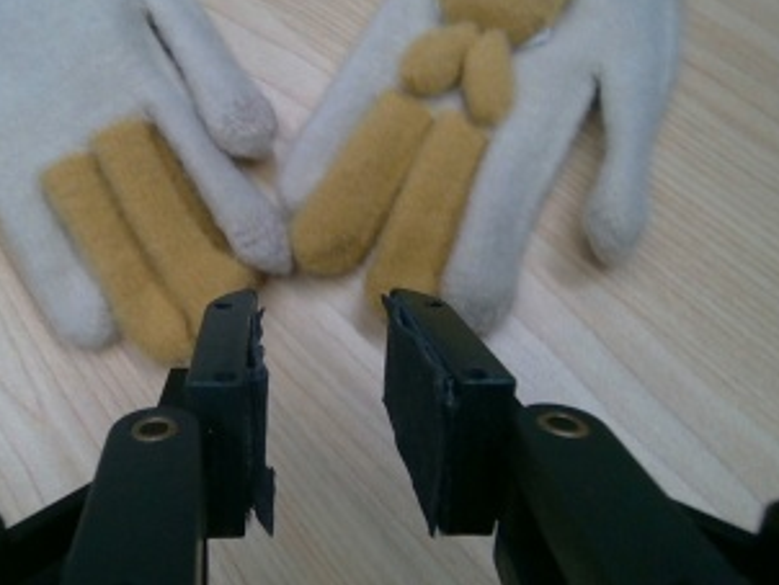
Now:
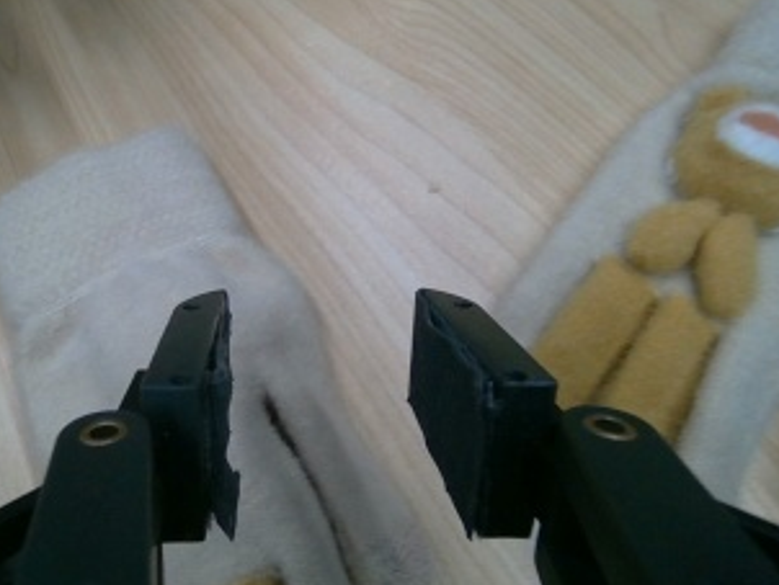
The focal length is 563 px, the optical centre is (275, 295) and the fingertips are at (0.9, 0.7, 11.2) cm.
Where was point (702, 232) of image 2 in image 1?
[463, 50]
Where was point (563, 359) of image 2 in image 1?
[349, 180]
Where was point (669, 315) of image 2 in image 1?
[442, 128]
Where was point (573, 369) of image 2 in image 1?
[360, 189]
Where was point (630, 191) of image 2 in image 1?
[400, 28]
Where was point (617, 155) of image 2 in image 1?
[390, 2]
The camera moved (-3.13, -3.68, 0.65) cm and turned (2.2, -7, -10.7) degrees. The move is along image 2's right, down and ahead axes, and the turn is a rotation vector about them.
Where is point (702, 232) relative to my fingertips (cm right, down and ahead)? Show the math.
Match in image 1: (463, 50)
Lens distortion: small
With the camera's turn undone = (463, 50) rotated by (-2.2, 7, 10.7) degrees = (582, 110)
Shift in y = 110 - 232 = -122 px
Pixels from centre = 110 - 295 = -185 px
Depth = (focal length * move down - pixels from centre * move ahead) / shift = (563 * (-3.68) - (-185) * 0.65) / (-122) = (-2071.84 - (-120.25)) / (-122) = -1951.59 / (-122) = 16.0 cm
Right of the camera ≈ 12.3 cm
Down from the camera ≈ -1.8 cm
Offset = (right, down, depth) - fingertips = (12.3, -1.8, 16.0) - (0.9, 0.7, 11.2) = (11.4, -2.5, 4.8) cm
Would closing now pinch that exact spot? no
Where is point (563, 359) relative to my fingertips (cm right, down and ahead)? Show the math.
Match in image 1: (349, 180)
Lens distortion: small
With the camera's turn undone = (349, 180) rotated by (-2.2, 7, 10.7) degrees = (438, 222)
Shift in y = 222 - 359 = -137 px
Pixels from centre = 222 - 295 = -73 px
Depth = (focal length * move down - pixels from centre * move ahead) / shift = (563 * (-3.68) - (-73) * 0.65) / (-137) = (-2071.84 - (-47.45)) / (-137) = -2024.39 / (-137) = 14.8 cm
Right of the camera = (x - centre x) * depth / focal length = (563 - 275) * 14.8 / 563 = 7.6 cm
Down from the camera = (y - centre y) * depth / focal length = (359 - 295) * 14.8 / 563 = 1.7 cm
Offset = (right, down, depth) - fingertips = (7.6, 1.7, 14.8) - (0.9, 0.7, 11.2) = (6.7, 1.0, 3.6) cm
Would closing now pinch that exact spot? no
